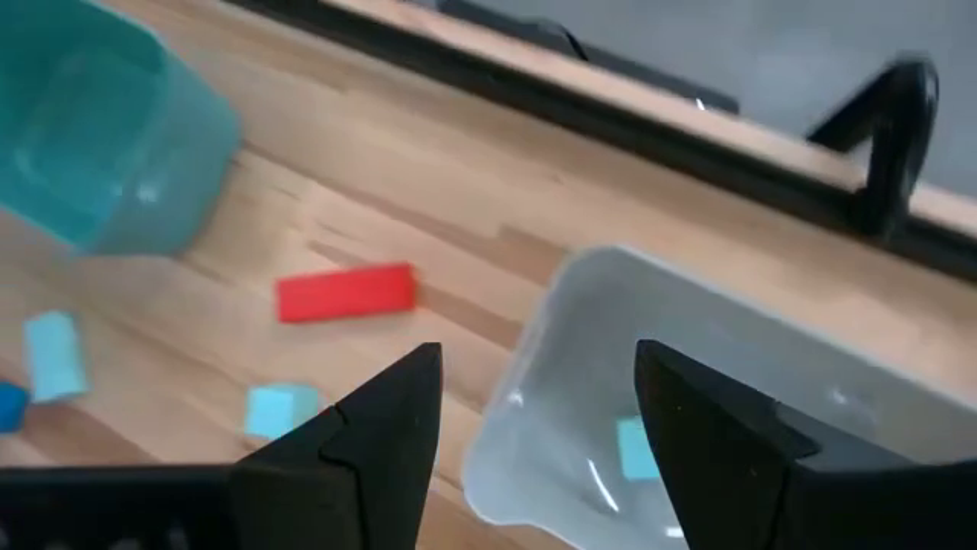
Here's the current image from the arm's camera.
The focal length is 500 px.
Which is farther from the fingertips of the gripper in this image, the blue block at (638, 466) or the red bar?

the red bar

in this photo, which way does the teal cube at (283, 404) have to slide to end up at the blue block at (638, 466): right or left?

right

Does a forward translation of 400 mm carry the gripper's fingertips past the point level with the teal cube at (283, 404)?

yes

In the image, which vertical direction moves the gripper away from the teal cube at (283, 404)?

up

